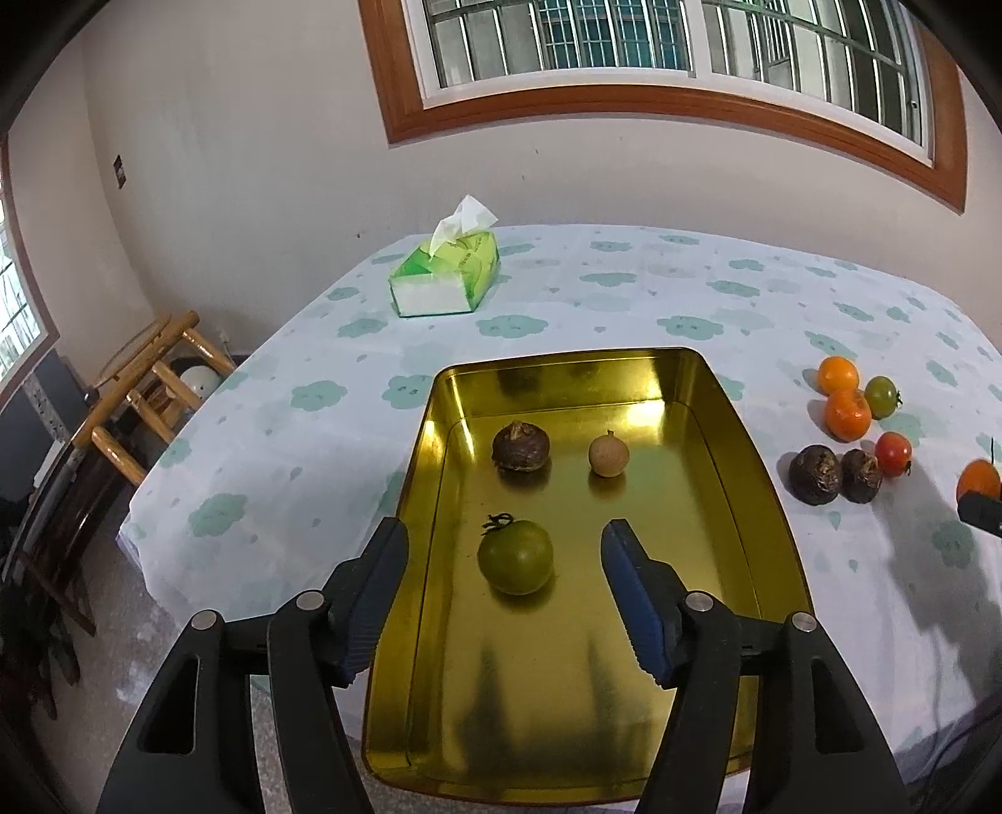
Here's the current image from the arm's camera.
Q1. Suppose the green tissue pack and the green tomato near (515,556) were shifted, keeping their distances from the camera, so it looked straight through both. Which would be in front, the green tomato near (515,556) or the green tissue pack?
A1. The green tomato

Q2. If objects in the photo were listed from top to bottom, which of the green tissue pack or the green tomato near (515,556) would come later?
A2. The green tomato

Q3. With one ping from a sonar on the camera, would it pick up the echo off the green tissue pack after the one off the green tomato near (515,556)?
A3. Yes

